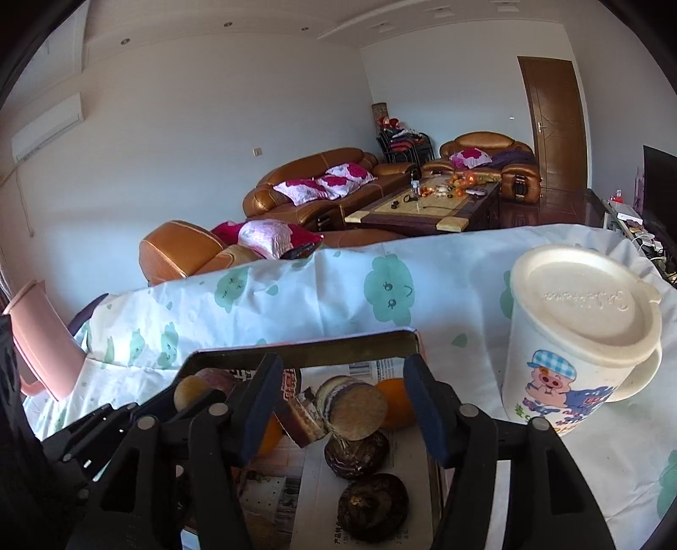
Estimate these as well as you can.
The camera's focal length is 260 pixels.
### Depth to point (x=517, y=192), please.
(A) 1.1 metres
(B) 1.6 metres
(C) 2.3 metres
C

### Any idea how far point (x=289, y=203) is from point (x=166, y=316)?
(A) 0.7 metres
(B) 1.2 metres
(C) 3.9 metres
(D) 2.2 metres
D

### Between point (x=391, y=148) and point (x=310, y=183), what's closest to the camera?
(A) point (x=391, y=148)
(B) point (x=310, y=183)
B

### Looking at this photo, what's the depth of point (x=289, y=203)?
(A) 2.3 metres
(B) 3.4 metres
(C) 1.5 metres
A

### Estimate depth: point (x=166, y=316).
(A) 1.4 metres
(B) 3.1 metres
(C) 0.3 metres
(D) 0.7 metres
C

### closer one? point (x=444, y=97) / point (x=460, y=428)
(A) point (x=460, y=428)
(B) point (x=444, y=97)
A

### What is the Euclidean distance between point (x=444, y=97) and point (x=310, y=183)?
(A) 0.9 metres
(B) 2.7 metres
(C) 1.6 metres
B

